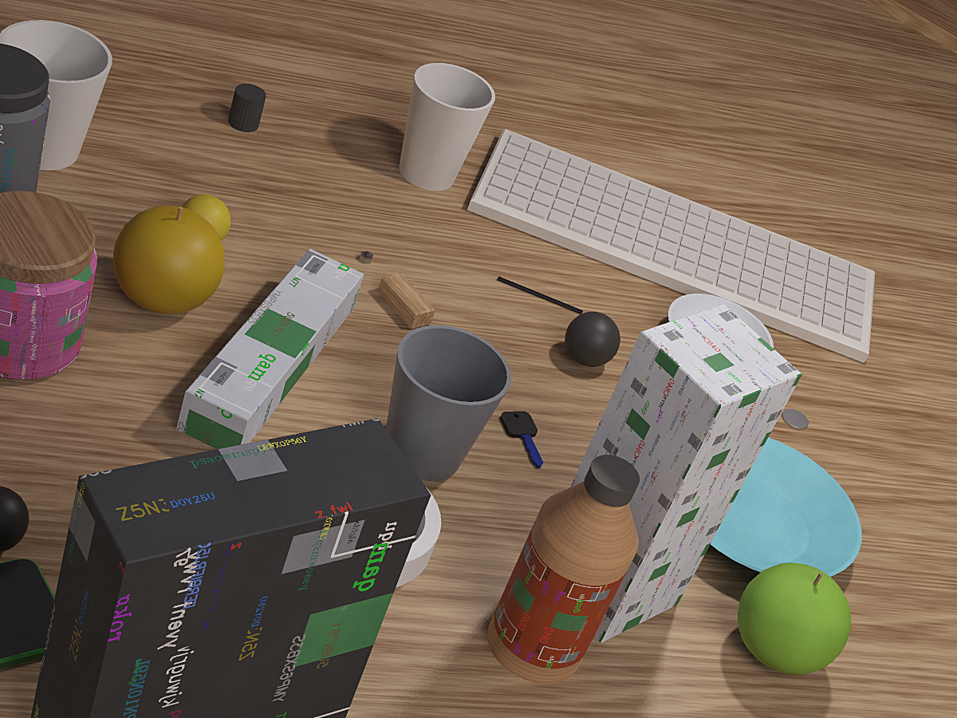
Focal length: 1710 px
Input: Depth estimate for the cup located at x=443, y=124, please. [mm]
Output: 1398
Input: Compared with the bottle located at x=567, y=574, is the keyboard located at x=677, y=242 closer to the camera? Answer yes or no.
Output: No.
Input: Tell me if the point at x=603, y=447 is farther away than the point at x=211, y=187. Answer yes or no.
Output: No.
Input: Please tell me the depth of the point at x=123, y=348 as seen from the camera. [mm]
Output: 1188
